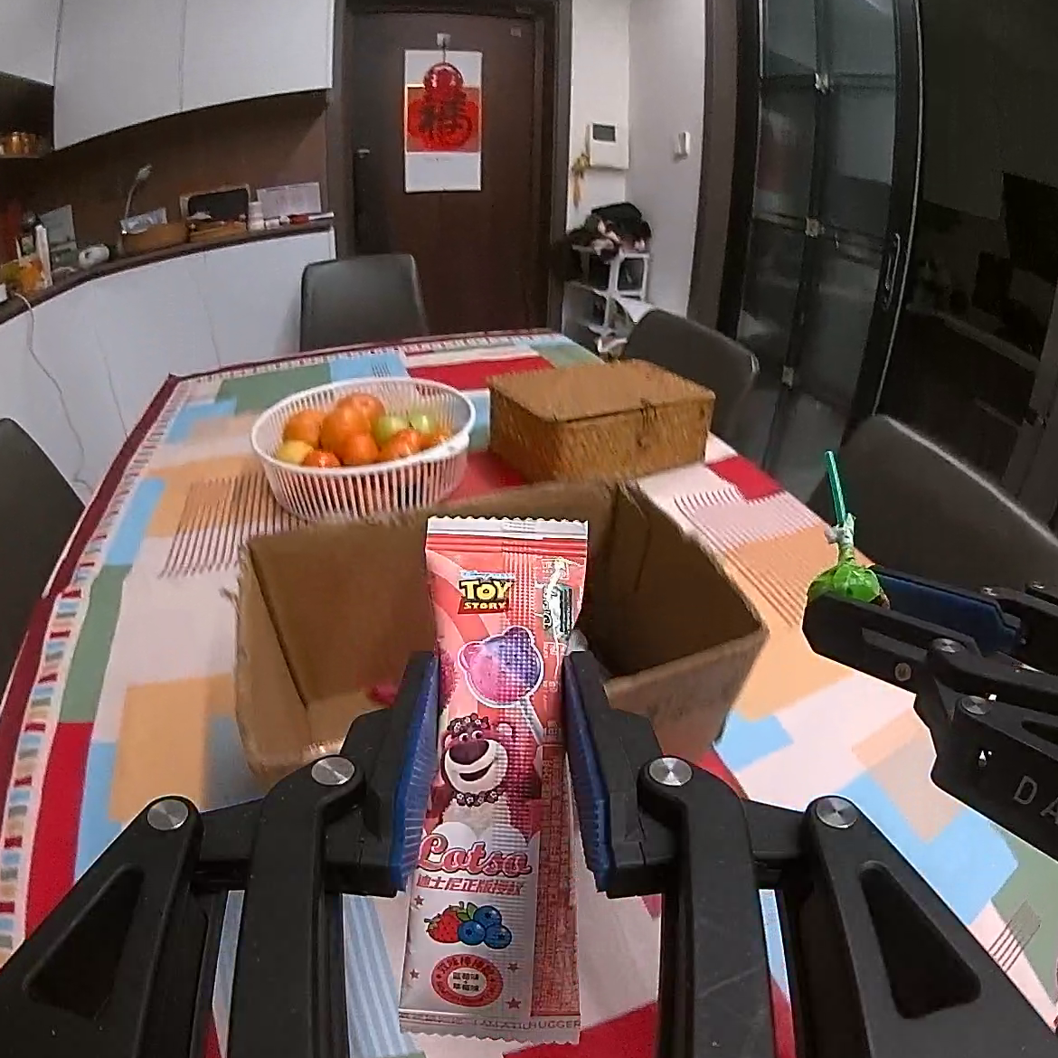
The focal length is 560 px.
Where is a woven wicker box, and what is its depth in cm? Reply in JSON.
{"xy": [604, 420], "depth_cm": 57.9}
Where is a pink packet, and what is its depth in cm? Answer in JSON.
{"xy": [494, 910], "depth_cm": 9.3}
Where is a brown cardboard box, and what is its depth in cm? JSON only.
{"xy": [333, 599], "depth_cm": 31.6}
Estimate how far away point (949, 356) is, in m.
2.107
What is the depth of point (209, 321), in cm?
165.0
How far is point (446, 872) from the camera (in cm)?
9.8
